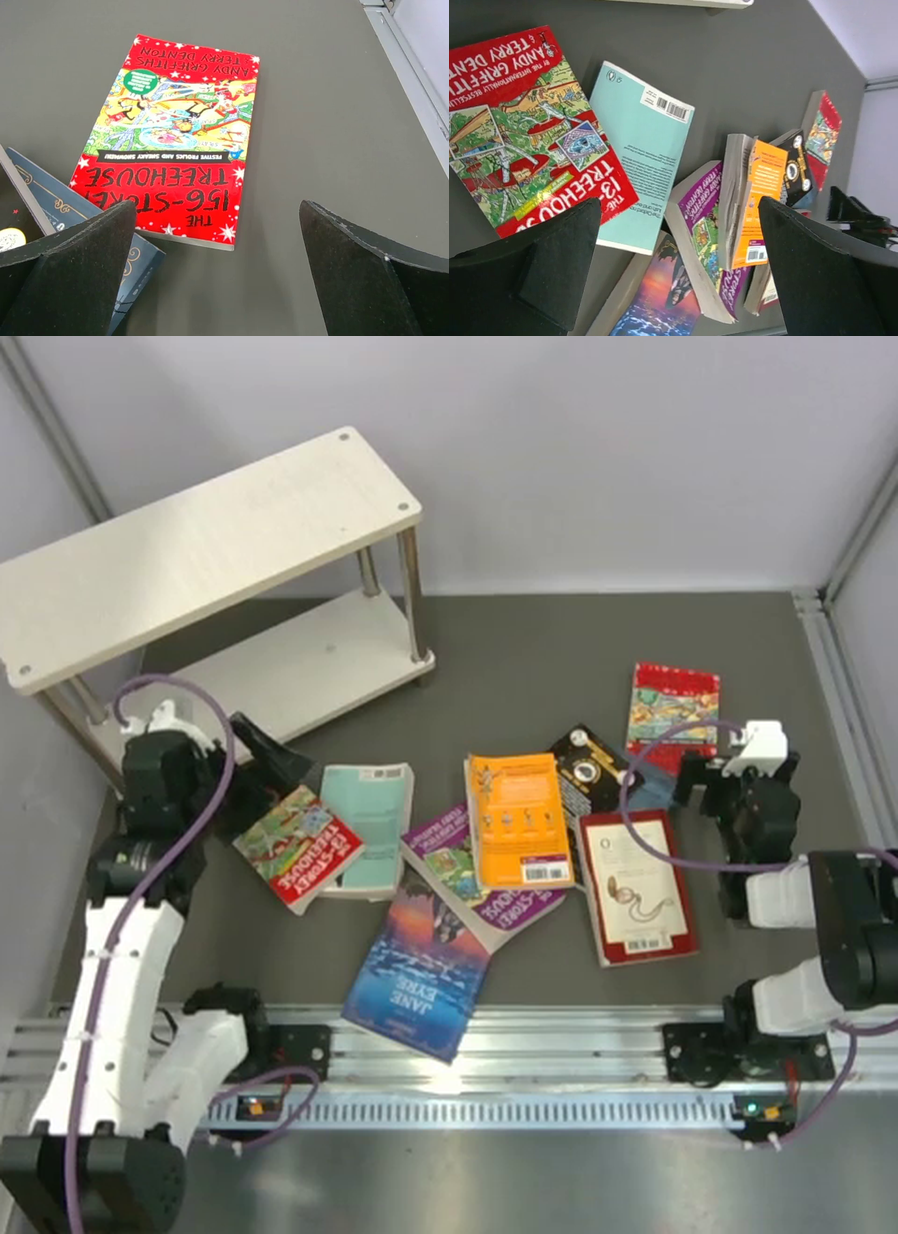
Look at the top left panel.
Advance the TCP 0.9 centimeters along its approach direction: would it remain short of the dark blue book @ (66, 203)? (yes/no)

Yes.

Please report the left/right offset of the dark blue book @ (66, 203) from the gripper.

Left 10.1 centimeters.

